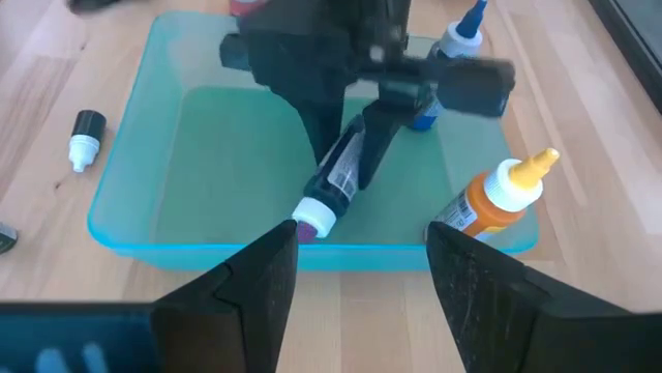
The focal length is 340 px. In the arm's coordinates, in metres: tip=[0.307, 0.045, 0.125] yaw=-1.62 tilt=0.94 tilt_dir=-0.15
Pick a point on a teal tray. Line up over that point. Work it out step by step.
Teal tray: pixel (124, 222)
Where the gripper would land: (317, 324)
Error right in the picture: about -0.128 m
Error up in the picture: about 0.052 m
Picture right, in the arm's axes = (cos(yaw), sin(yaw)) = (cos(-1.62), sin(-1.62)) = (-0.049, -0.999)
Picture up, in the arm's axes = (-sin(yaw), cos(yaw)) = (0.999, -0.049)
Move = error right * picture right + error up * picture up = -0.128 * (-0.049, -0.999) + 0.052 * (0.999, -0.049) = (0.058, 0.125) m
New position = tip + move = (0.307, 0.045) + (0.058, 0.125) = (0.365, 0.170) m
Distance to move = sqrt(0.058^2 + 0.125^2) = 0.138 m
Lined up to begin with (within 0.02 m)? 0.138 >= 0.02, so no
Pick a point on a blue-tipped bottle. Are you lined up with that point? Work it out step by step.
Blue-tipped bottle: pixel (447, 47)
Where the gripper would land: (317, 324)
Error right in the picture: about 0.082 m
Error up in the picture: about 0.177 m
Picture right, in the arm's axes = (cos(yaw), sin(yaw)) = (cos(-1.62), sin(-1.62)) = (-0.049, -0.999)
Picture up, in the arm's axes = (-sin(yaw), cos(yaw)) = (0.999, -0.049)
Move = error right * picture right + error up * picture up = 0.082 * (-0.049, -0.999) + 0.177 * (0.999, -0.049) = (0.173, -0.091) m
New position = tip + move = (0.307, 0.045) + (0.173, -0.091) = (0.480, -0.046) m
Distance to move = sqrt(0.173^2 + (-0.091)^2) = 0.195 m
Lined up (within 0.02 m)? 0.195 >= 0.02, so no
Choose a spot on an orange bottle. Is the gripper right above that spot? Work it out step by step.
Orange bottle: pixel (497, 202)
Where the gripper would land: (317, 324)
Error right in the picture: about 0.091 m
Error up in the picture: about 0.051 m
Picture right, in the arm's axes = (cos(yaw), sin(yaw)) = (cos(-1.62), sin(-1.62)) = (-0.049, -0.999)
Picture up, in the arm's axes = (-sin(yaw), cos(yaw)) = (0.999, -0.049)
Move = error right * picture right + error up * picture up = 0.091 * (-0.049, -0.999) + 0.051 * (0.999, -0.049) = (0.046, -0.093) m
New position = tip + move = (0.307, 0.045) + (0.046, -0.093) = (0.353, -0.048) m
Distance to move = sqrt(0.046^2 + (-0.093)^2) = 0.104 m
Lined up (within 0.02 m)? 0.104 >= 0.02, so no
